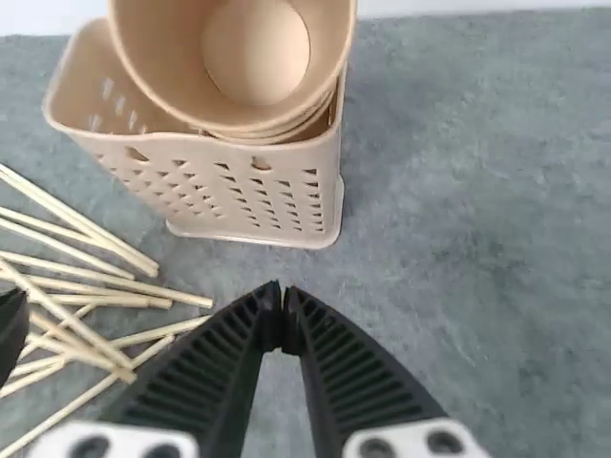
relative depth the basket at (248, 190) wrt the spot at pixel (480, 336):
-6 cm
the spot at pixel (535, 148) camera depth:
37 cm
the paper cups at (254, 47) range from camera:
21 cm
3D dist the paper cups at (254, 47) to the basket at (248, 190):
8 cm
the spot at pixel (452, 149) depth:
37 cm
